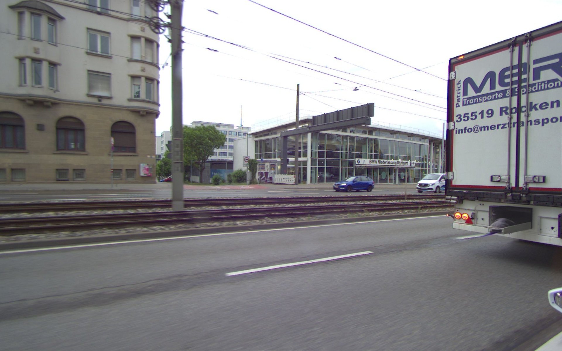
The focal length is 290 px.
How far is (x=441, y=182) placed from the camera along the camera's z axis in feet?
18.5

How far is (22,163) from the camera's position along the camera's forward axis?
69.2 feet

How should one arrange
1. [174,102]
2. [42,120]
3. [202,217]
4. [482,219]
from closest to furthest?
[482,219] < [202,217] < [174,102] < [42,120]

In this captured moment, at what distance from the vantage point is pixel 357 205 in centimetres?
1331

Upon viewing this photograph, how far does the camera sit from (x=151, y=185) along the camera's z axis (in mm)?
23404

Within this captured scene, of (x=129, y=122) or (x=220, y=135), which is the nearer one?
(x=129, y=122)

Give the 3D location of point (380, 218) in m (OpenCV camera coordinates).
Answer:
(3.42, 1.40, 10.12)

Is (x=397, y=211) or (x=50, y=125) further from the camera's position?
(x=50, y=125)

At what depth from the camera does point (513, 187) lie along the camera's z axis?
4639mm

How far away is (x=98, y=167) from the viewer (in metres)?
23.5

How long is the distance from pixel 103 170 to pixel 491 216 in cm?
2623

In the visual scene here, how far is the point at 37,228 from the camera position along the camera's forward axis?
6633 millimetres

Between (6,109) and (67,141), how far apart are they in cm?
402

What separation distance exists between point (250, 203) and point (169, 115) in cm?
472

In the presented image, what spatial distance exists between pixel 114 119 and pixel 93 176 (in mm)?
4836

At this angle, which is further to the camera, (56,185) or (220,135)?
(220,135)

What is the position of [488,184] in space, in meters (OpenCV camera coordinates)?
(3.53, 0.12, 4.95)

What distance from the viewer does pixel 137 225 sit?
23.8 ft

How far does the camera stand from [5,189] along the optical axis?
17346 millimetres

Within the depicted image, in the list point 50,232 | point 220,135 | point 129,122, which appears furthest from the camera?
point 220,135

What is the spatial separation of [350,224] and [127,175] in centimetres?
2249

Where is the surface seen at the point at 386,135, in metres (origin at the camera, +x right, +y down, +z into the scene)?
(15.63, -6.15, 43.57)

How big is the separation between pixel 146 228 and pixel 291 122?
107ft
